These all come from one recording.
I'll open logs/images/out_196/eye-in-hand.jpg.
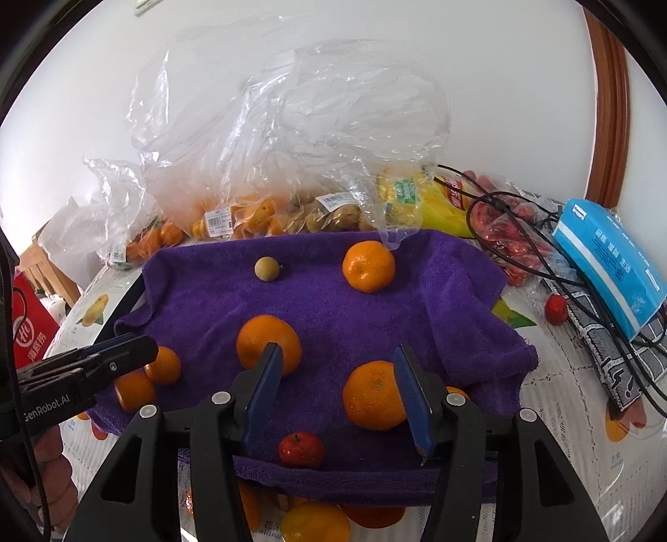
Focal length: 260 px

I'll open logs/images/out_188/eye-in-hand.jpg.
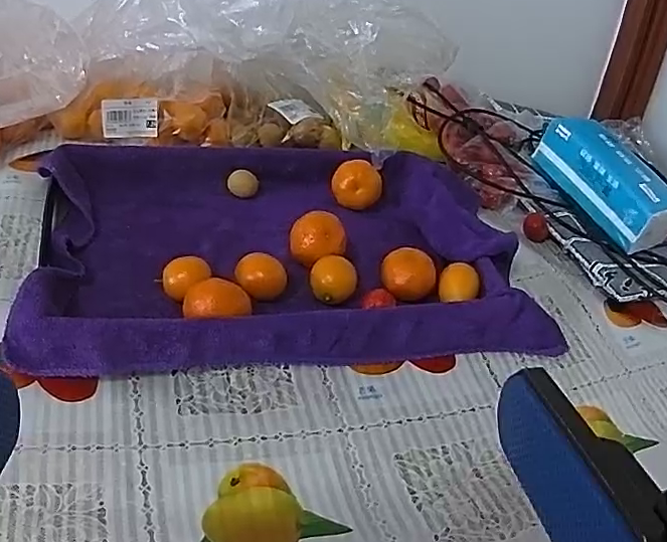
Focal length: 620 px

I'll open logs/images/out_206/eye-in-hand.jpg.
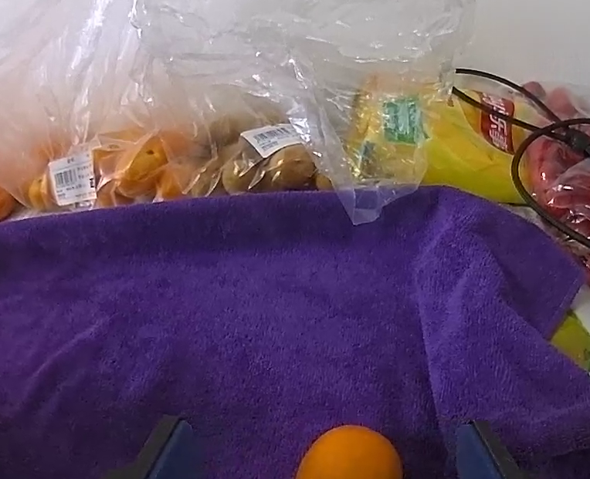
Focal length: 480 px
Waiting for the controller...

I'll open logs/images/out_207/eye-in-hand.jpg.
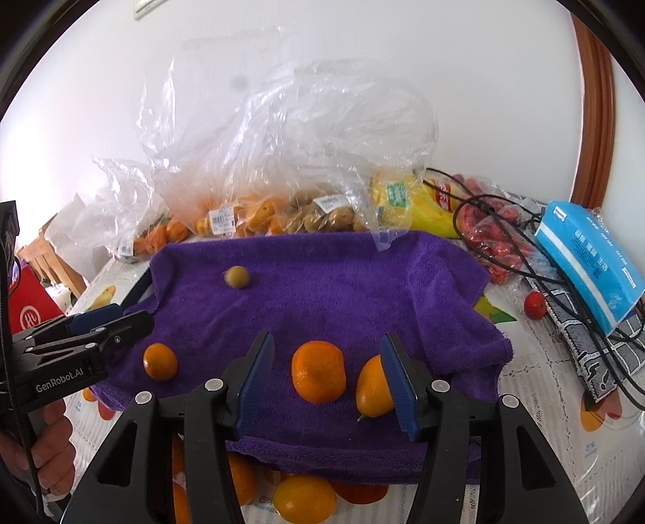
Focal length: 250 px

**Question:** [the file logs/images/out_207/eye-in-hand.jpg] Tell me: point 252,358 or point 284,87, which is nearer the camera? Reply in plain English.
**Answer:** Should be point 252,358.

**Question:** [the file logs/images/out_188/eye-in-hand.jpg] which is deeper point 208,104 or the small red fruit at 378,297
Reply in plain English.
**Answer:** The more distant is point 208,104.

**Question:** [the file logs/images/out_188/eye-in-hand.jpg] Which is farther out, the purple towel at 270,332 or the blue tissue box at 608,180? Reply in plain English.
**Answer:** The blue tissue box, it's more distant.

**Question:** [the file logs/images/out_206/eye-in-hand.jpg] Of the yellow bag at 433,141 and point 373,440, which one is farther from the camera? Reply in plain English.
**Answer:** The yellow bag at 433,141, by depth.

